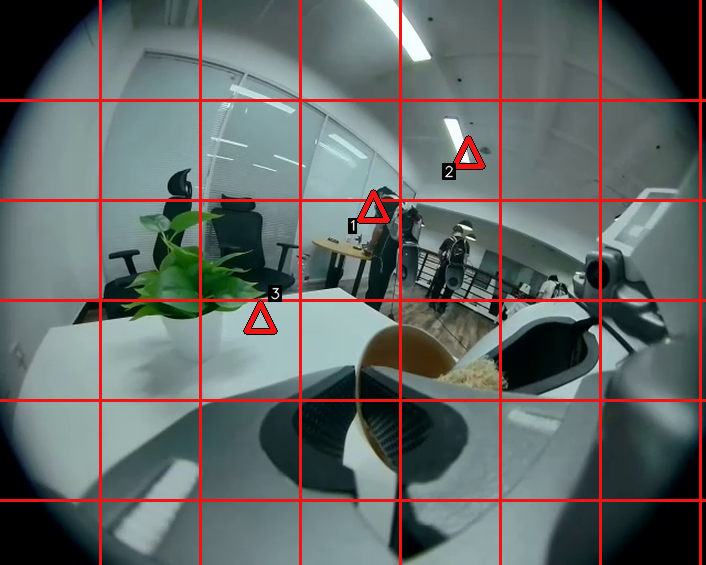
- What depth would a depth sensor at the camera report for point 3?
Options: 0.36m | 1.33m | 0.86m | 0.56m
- 0.36m
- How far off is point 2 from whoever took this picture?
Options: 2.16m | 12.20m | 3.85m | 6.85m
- 2.16m
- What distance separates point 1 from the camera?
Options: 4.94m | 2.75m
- 2.75m
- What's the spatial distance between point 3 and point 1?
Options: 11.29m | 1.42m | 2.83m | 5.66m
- 2.83m
